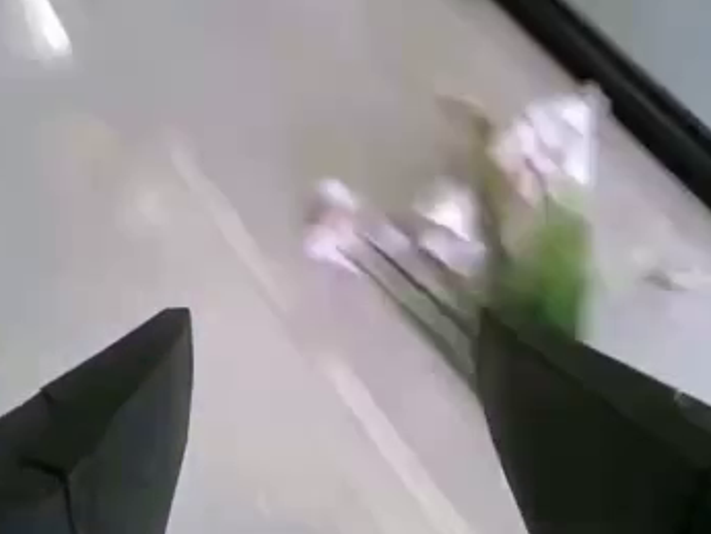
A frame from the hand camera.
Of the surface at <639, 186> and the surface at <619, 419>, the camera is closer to the surface at <619, 419>.
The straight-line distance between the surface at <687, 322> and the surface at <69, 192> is 12.5 inches.
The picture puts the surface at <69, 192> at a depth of 13.2 inches.
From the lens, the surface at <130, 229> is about 13.0 inches away.
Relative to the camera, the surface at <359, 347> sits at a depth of 12.6 inches.
